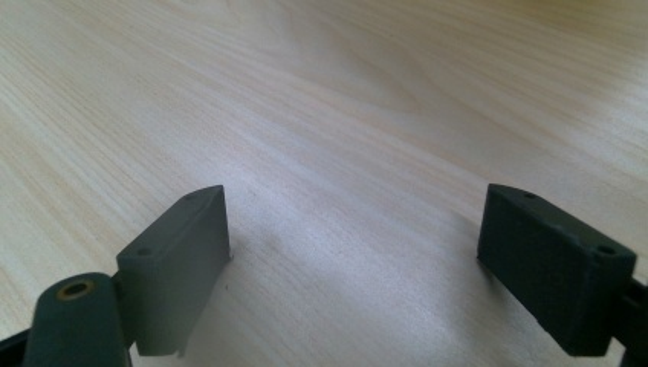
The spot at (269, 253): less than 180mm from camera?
yes
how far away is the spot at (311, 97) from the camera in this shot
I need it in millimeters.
134mm
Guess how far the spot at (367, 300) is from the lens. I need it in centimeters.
9.6cm
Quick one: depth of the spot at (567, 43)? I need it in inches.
5.9in
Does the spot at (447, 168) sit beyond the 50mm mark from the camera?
yes
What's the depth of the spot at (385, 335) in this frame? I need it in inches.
3.6in
